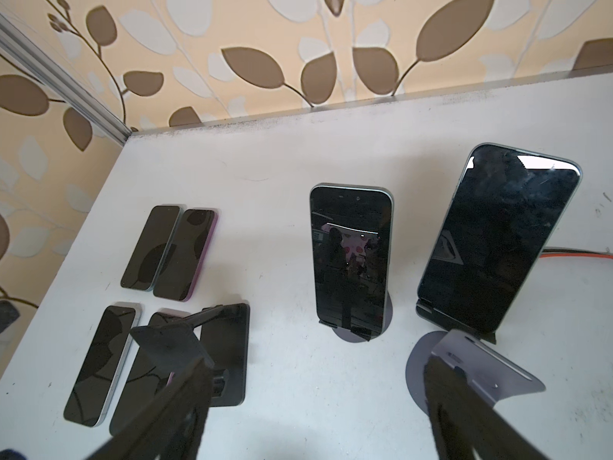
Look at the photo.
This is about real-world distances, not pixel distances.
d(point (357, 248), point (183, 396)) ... 6.7 inches
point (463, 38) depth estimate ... 15.6 inches
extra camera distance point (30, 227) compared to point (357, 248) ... 11.4 inches
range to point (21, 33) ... 18.4 inches
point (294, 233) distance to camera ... 16.0 inches
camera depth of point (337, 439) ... 11.1 inches
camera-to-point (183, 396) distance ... 3.2 inches
